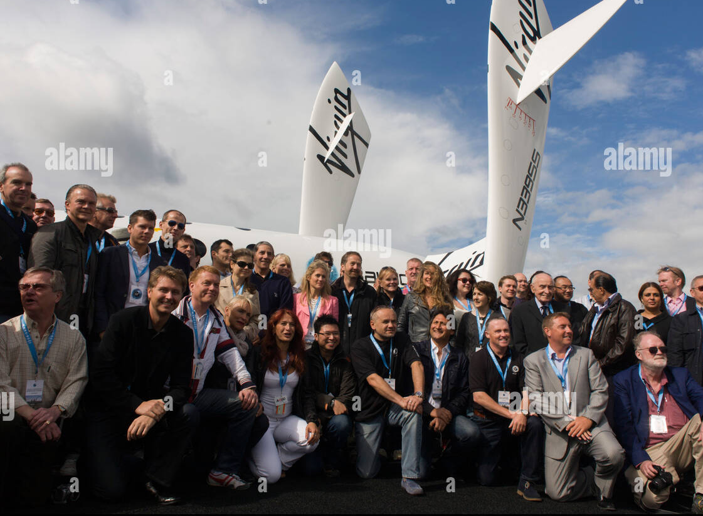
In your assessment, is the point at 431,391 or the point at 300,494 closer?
the point at 300,494

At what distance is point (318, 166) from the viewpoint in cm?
1662

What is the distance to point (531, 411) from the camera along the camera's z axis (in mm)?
4201

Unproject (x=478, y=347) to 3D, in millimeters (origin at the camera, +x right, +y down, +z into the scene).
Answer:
(1490, 1048, 5297)

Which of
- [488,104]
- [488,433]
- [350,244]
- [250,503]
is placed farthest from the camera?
[350,244]

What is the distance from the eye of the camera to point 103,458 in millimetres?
3587

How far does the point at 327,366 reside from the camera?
4736 mm

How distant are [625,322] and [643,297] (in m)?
0.86

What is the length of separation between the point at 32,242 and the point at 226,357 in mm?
2054

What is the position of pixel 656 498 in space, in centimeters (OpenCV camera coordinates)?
(251, 198, 367)

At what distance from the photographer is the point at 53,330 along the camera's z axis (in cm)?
364

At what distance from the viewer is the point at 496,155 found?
35.3 ft

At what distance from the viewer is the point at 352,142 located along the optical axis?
17506mm

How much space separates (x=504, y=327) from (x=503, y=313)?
6.27 feet

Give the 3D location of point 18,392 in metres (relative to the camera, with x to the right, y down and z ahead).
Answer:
(-2.48, 1.01, 3.41)

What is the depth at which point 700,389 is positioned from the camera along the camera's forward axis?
13.1 feet

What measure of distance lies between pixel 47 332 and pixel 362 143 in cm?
1539

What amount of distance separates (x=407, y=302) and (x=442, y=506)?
243 centimetres

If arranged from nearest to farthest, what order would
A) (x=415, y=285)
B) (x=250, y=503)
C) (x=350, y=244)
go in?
1. (x=250, y=503)
2. (x=415, y=285)
3. (x=350, y=244)

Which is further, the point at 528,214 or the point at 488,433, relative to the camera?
the point at 528,214

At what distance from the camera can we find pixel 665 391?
403cm

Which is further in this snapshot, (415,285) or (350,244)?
(350,244)

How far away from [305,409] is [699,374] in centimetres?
457
